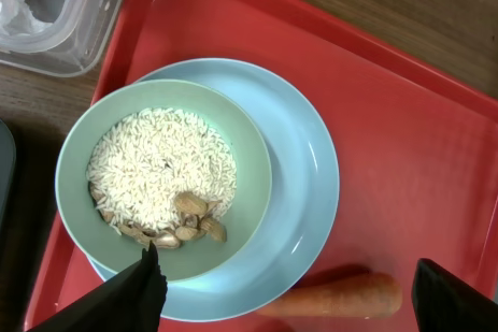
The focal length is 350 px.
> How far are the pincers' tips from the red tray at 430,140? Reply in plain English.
11.1 in away.
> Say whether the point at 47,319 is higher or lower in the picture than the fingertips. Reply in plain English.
The point at 47,319 is lower in the picture.
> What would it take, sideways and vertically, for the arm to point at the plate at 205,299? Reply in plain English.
Roughly 2.4 in to the left and 5.4 in down.
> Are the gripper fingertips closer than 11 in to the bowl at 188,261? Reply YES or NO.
YES
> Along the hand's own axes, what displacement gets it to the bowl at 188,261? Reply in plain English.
In the end effector's own frame, reaching the bowl at 188,261 takes a move of 2.4 in to the left, 3.3 in down and 3.7 in forward.
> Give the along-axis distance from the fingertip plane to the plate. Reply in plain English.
Approx. 4.4 in.
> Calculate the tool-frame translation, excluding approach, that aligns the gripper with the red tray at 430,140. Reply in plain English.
Aligning the claw with the red tray at 430,140 in the gripper's own frame takes 5.4 in to the right and 2.5 in down.
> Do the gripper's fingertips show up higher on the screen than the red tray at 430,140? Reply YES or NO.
NO.
